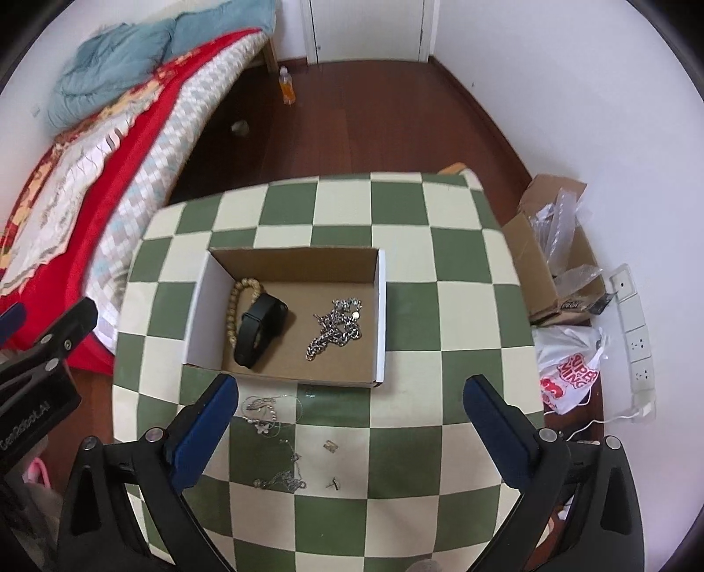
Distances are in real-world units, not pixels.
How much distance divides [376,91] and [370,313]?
149.2 cm

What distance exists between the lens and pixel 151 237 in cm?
34.1

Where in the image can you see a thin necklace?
[264,412]

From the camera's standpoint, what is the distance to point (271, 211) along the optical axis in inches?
13.38

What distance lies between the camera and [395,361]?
0.266 metres

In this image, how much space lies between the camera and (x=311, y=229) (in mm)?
326

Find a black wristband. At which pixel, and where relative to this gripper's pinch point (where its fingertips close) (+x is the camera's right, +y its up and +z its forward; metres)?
(260, 328), offset (-0.084, 0.010, 0.111)

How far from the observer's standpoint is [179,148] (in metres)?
0.465

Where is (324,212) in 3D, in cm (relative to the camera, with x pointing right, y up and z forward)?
(-3.4, 11.2, 33.5)

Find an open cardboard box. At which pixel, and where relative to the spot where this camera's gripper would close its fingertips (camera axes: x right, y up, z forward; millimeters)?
(381, 308), offset (23, 30, 85)

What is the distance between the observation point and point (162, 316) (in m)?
0.293

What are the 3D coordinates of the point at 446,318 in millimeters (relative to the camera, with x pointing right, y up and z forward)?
(103, -20, 280)

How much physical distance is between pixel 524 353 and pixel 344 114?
129.1 cm

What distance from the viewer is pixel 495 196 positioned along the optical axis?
0.887m

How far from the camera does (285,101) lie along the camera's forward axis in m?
1.164

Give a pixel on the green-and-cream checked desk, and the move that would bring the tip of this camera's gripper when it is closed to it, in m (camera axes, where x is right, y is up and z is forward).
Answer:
(405, 291), offset (0.059, 0.046, 0.164)

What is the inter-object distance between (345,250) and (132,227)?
0.418m

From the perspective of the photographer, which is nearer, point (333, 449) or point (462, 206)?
point (333, 449)

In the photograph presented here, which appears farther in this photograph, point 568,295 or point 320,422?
point 568,295

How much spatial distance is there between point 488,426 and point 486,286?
0.246 metres

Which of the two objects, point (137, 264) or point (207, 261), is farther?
point (137, 264)
